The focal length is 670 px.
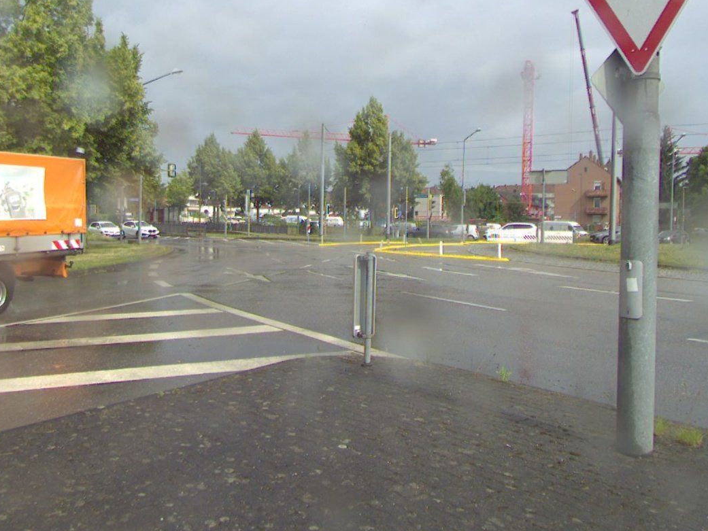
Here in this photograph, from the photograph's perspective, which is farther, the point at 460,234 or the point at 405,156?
the point at 405,156

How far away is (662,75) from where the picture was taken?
4.13m

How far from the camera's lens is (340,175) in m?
73.8

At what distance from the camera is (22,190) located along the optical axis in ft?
33.1

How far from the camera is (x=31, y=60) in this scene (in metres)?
21.1

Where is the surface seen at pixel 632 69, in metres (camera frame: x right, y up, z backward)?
(1.62, 1.12, -4.20)

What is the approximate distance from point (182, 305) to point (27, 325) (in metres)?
2.57

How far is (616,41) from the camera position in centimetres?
426

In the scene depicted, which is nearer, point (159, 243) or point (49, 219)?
point (49, 219)

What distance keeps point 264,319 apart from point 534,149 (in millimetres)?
5678

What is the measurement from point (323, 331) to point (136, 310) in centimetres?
326

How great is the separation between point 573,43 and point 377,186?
2850 inches

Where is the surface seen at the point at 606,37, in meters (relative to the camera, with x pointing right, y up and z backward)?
(1.51, 1.33, -4.26)

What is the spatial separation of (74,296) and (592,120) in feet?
31.9

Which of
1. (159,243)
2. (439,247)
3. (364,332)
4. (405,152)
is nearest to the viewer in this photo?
(364,332)

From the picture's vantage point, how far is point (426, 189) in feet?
180

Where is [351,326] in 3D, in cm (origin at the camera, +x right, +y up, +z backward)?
(-4, -55, -640)

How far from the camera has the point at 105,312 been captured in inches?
398

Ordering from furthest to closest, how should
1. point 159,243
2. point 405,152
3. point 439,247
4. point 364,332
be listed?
point 405,152 > point 159,243 > point 439,247 > point 364,332

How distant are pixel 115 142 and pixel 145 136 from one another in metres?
5.00

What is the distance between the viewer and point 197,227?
58.5 meters

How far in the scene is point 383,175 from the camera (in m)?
74.5
